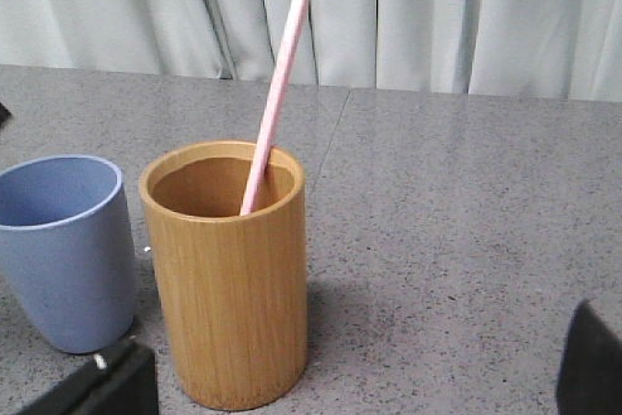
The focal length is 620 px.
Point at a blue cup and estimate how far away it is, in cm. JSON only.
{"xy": [61, 250], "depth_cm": 33.1}
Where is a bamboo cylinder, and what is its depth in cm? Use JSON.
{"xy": [227, 281], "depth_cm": 30.1}
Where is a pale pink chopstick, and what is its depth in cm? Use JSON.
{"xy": [273, 99], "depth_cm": 32.5}
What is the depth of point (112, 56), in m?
0.774
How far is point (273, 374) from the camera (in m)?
0.346
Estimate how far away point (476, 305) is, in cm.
42.5
